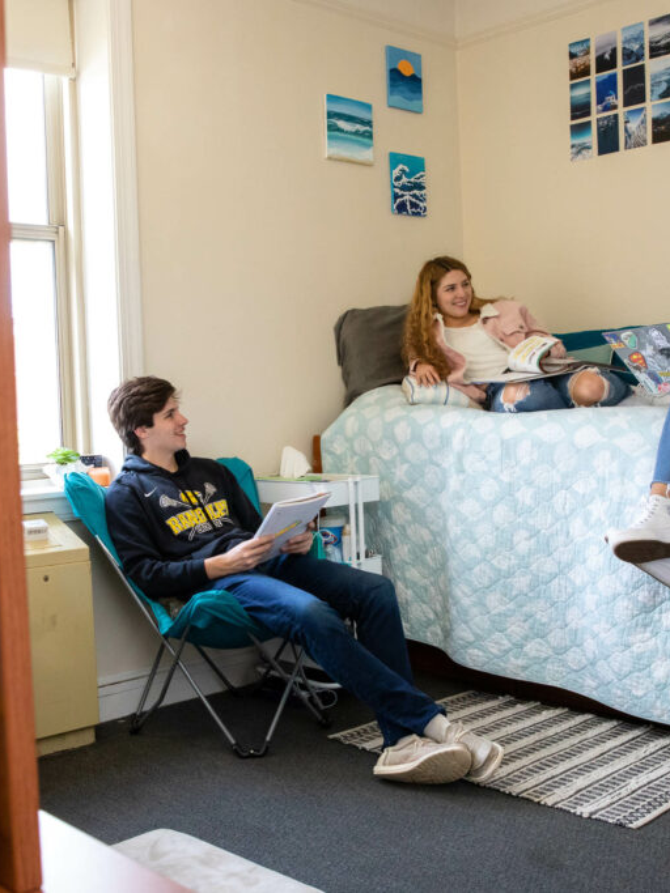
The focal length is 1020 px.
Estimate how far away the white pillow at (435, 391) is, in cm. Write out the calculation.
Opposite edges: (405, 398), (476, 403)
Physical size: about 26.4 cm
Size in pixels = sqrt((476 - 405)^2 + (403 - 398)^2) = 71 px
Depth = focal length * physical size / size in pixels = 1020 * 26.4 / 71 = 379.3 cm
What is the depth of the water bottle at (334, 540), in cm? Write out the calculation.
Opposite edges: (334, 510), (334, 561)
Physical size: about 17.7 cm
Size in pixels = 561 - 510 = 51 px
Depth = focal length * physical size / size in pixels = 1020 * 17.7 / 51 = 354.0 cm
